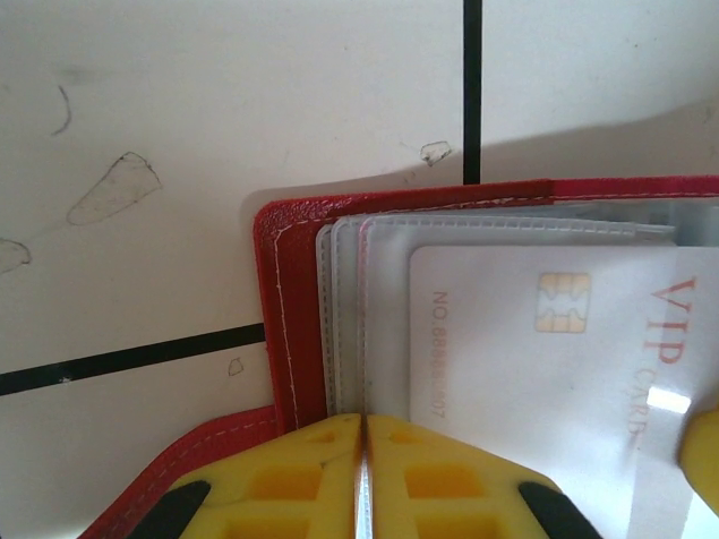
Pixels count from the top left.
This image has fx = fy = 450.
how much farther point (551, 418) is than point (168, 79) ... 24 mm
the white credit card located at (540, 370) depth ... 90 mm
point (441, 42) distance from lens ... 81 mm
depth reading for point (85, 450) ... 81 mm
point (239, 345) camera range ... 85 mm
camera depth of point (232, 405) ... 88 mm
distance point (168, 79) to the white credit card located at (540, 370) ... 85 mm
